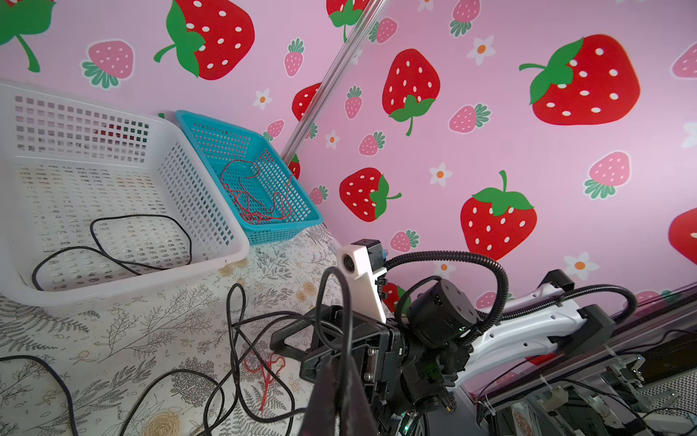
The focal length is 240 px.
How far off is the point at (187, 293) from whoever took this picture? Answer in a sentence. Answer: The point at (187, 293) appears at a camera distance of 16.4 inches.
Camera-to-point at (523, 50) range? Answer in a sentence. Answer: Relative to the camera, the point at (523, 50) sits at a depth of 22.7 inches.
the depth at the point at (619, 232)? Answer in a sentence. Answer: Looking through the camera, the point at (619, 232) is about 21.2 inches away.
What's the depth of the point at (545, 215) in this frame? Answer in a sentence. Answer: Along the camera's viewing axis, the point at (545, 215) is 23.6 inches out.
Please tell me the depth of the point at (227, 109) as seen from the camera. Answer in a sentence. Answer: From the lens, the point at (227, 109) is about 26.9 inches away.
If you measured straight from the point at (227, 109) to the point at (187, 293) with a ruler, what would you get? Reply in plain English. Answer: Straight-line distance, the point at (227, 109) to the point at (187, 293): 19.6 inches.
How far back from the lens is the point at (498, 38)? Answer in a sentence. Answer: Along the camera's viewing axis, the point at (498, 38) is 23.6 inches out.
